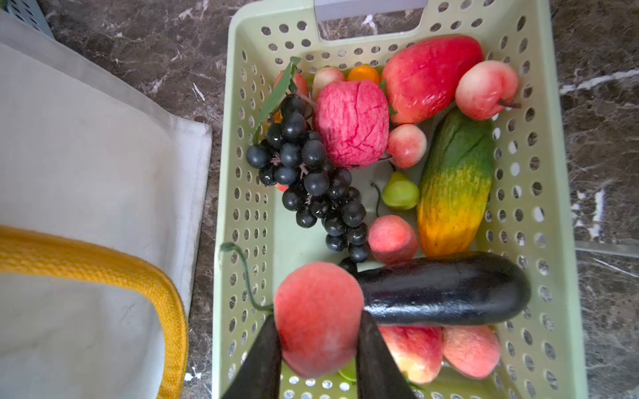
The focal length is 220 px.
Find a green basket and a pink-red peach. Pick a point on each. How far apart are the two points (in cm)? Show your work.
Green basket: pixel (527, 226), depth ≈ 15.2 cm
Pink-red peach: pixel (318, 301), depth ≈ 7.9 cm
Gap in the image plane ≈ 14.3 cm
Depth gap = 15.2 − 7.9 = 7.3 cm
Distance = √(gap in the image plane² + depth gap²) = √(14.3² + 7.3²) = 16.1 cm
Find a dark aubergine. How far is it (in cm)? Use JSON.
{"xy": [467, 288], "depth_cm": 14.3}
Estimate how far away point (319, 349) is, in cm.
7.4
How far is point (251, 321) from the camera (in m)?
0.187
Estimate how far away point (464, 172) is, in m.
0.170
